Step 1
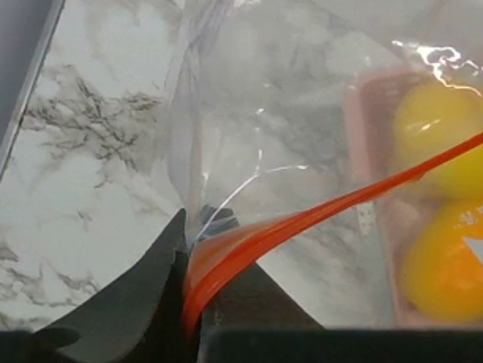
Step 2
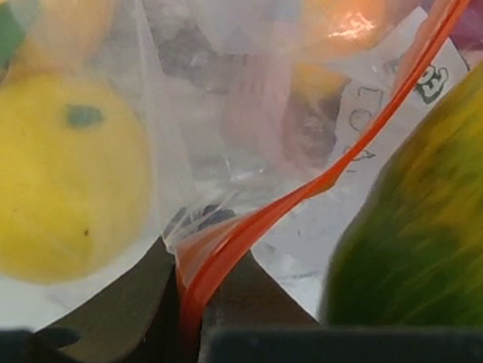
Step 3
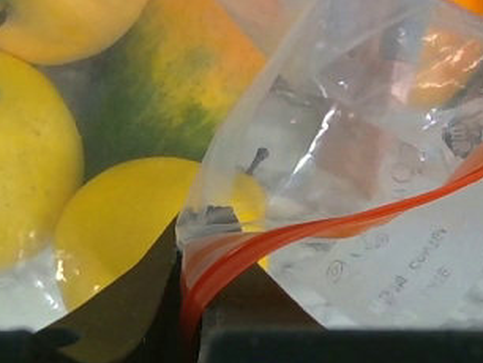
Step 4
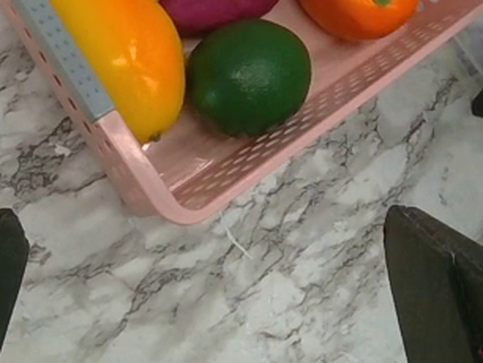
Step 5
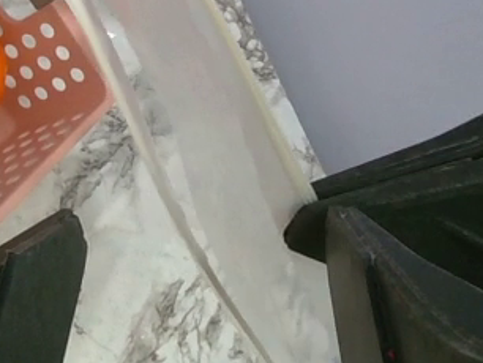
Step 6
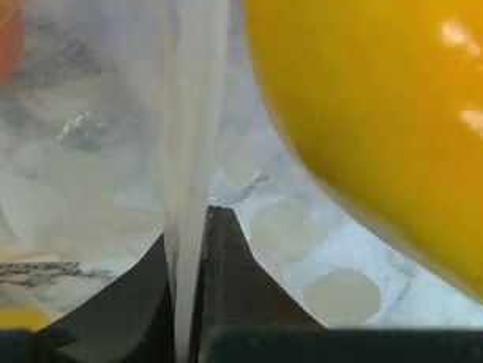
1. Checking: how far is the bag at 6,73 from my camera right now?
Approx. 24.5cm
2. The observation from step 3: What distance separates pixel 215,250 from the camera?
Approx. 11.2cm
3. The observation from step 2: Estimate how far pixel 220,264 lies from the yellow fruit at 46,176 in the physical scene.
Approx. 12.9cm
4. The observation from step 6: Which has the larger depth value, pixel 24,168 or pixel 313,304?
Pixel 313,304
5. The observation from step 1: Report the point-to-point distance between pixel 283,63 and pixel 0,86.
Approx. 37.7cm
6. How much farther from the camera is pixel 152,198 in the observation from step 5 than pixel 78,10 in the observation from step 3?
26.0cm
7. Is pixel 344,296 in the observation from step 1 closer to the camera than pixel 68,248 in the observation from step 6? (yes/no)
No
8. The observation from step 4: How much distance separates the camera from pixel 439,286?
Approx. 11.6cm
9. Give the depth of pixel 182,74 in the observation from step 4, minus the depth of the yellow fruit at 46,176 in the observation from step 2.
11.9cm
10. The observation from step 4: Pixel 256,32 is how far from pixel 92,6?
Approx. 9.5cm
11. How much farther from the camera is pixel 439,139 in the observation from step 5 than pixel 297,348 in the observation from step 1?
12.5cm
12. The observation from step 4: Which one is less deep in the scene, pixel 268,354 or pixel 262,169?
Pixel 262,169
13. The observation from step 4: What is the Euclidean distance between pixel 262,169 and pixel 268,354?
Approx. 13.8cm
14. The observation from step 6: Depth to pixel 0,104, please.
Approx. 24.7cm
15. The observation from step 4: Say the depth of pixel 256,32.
Approx. 35.1cm
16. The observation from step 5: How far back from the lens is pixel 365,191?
Approx. 15.5cm
